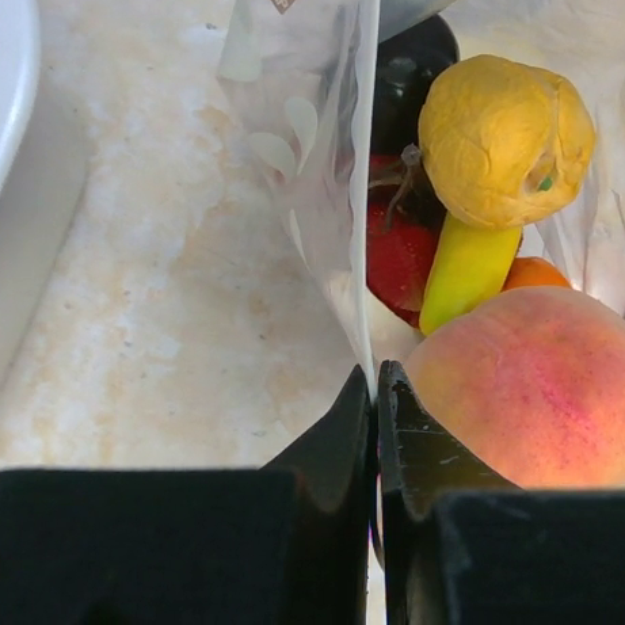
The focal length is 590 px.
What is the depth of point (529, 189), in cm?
18.9
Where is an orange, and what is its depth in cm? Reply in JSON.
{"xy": [532, 271], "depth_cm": 21.8}
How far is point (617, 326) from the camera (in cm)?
16.6
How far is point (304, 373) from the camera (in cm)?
33.6
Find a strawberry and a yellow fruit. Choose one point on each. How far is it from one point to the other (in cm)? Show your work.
Strawberry: at (400, 246), depth ≈ 23.1 cm
Yellow fruit: at (503, 119), depth ≈ 18.3 cm
Difference in the image plane ≈ 4.7 cm
Depth difference = 23.1 − 18.3 = 4.8 cm
Total distance = √(difference in the image plane² + depth difference²) = √(4.7² + 4.8²) = 6.7 cm
